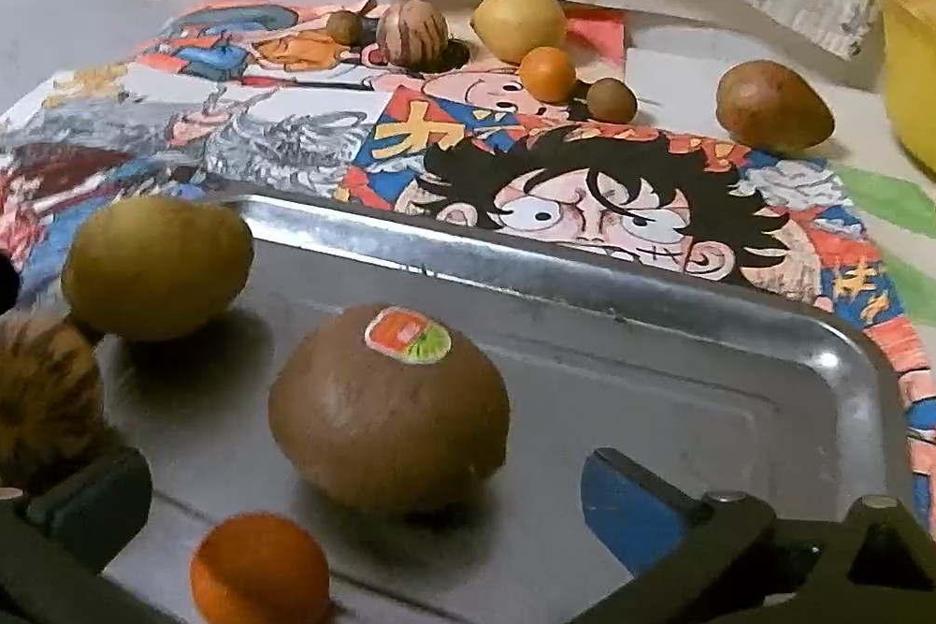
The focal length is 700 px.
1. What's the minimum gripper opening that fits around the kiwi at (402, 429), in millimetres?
approx. 61 millimetres
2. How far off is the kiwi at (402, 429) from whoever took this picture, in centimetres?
approx. 16.6 centimetres
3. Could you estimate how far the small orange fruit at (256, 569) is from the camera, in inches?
approx. 5.9 inches
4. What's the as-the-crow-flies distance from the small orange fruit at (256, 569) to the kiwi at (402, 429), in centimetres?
approx. 4.8 centimetres
